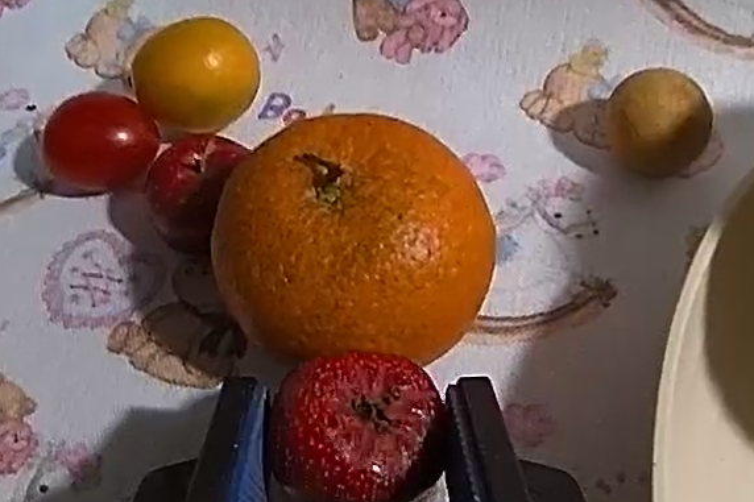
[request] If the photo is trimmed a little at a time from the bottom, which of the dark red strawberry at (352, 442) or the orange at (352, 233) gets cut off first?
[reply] The dark red strawberry.
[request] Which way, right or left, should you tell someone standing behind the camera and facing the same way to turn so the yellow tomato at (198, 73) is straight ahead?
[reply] Left.
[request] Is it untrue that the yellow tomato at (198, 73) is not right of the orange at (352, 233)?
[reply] No.
